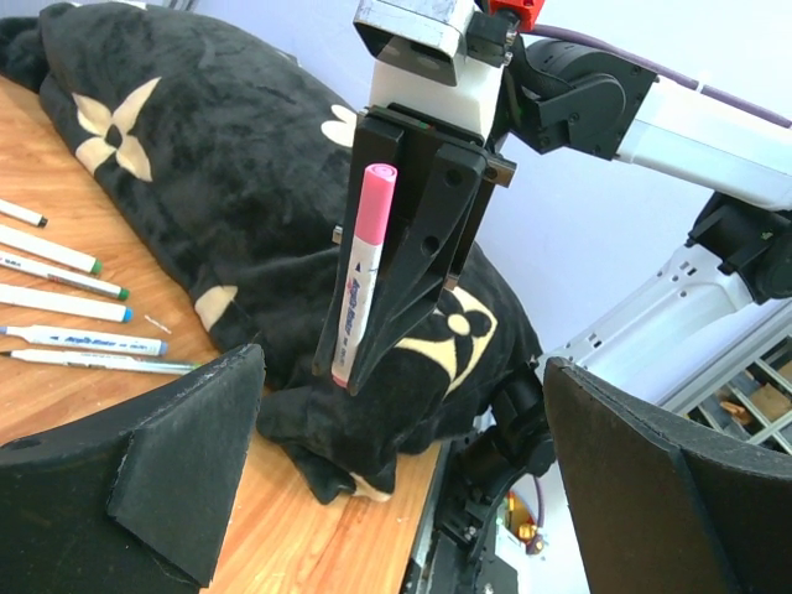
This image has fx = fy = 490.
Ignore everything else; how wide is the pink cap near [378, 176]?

About 11 mm, judging by the image.

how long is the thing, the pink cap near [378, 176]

Around 31 mm long.

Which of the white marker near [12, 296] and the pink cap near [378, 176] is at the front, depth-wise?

Should be the pink cap.

